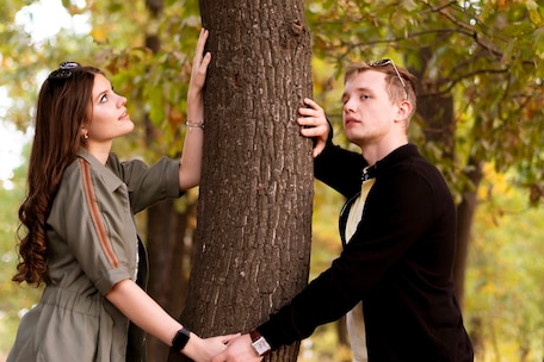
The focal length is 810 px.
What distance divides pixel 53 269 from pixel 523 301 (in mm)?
22018

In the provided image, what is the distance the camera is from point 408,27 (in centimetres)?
575

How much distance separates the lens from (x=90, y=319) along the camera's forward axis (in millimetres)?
3181

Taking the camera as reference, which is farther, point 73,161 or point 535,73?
point 535,73

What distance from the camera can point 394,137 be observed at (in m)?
3.47

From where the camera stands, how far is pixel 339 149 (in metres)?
3.86

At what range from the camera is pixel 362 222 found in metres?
3.22

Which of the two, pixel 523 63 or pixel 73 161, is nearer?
pixel 73 161

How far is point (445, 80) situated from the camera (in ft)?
20.8

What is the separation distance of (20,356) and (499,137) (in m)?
4.56

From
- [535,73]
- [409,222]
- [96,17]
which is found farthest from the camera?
[96,17]

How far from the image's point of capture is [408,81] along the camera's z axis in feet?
11.8

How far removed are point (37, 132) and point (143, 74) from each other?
9.43ft

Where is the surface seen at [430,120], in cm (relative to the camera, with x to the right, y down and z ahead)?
(154, -59, 792)

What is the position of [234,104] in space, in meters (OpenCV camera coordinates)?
(-0.15, -0.32, 3.31)

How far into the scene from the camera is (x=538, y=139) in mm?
6916

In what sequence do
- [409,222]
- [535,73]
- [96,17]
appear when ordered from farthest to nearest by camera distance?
[96,17] → [535,73] → [409,222]

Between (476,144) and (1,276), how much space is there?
17.8 metres

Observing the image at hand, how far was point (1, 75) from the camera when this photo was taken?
43.6 ft

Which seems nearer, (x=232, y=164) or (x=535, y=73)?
(x=232, y=164)

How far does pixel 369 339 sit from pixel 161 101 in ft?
9.75

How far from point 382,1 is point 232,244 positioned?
3.26 meters

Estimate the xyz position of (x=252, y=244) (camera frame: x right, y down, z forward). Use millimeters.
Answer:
(-79, 255, 3214)
